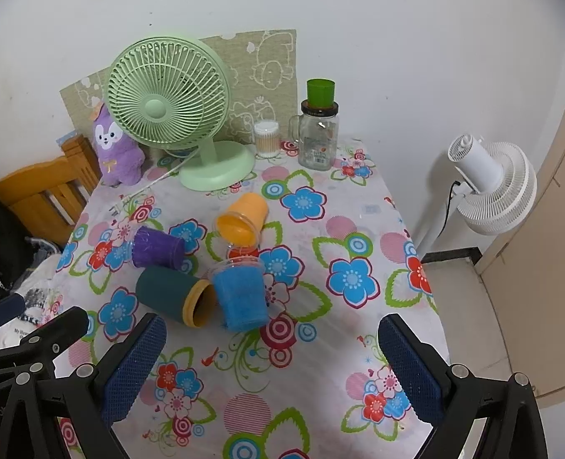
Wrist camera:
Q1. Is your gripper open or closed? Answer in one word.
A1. Open

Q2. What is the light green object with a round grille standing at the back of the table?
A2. It is a desk fan.

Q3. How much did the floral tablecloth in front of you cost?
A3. I can't tell the tablecloth's price from the photo.

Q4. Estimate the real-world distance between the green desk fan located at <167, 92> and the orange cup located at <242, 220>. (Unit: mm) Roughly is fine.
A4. 224

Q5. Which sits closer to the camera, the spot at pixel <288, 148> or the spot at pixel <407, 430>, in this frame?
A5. spot at pixel <407, 430>

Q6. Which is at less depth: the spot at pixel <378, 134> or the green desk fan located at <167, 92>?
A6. green desk fan located at <167, 92>

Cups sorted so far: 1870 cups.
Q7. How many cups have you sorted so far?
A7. I have sorted 1870 cups so far.

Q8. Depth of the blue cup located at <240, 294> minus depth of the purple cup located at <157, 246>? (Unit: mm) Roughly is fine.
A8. -54

